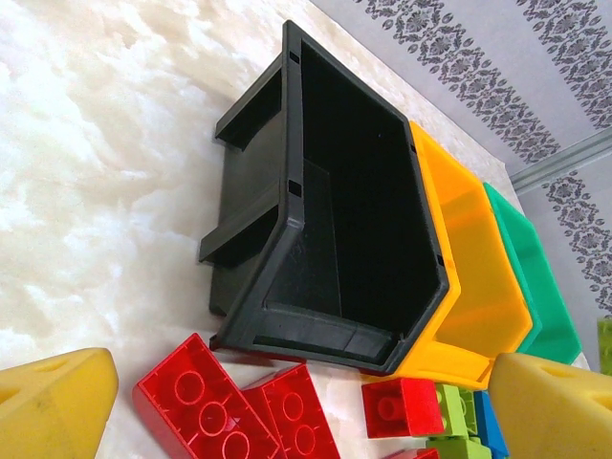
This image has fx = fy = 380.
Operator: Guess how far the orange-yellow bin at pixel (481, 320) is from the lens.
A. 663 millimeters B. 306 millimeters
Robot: B. 306 millimeters
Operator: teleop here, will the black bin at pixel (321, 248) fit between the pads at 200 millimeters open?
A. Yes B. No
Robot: A. Yes
